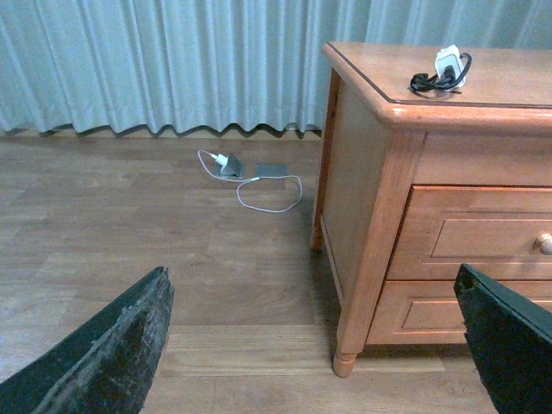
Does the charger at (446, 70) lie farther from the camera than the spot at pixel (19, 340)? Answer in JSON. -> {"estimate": false}
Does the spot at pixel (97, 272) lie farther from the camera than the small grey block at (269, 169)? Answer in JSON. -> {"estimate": false}
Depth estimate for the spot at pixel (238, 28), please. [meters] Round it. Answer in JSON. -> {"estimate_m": 1.39}
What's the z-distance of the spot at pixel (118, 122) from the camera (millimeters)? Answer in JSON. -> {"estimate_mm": 1558}
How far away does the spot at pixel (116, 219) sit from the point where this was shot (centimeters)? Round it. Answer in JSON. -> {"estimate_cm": 104}
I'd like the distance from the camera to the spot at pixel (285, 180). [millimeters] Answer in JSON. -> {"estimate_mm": 1298}
